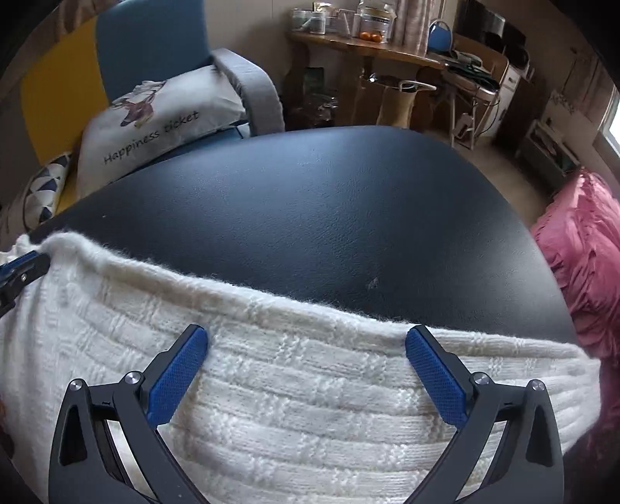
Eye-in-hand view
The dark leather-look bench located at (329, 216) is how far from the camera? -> 162 mm, roughly.
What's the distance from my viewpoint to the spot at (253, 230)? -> 156 mm, roughly.
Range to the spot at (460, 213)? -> 169 mm or so.
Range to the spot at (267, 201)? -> Approximately 169 mm.
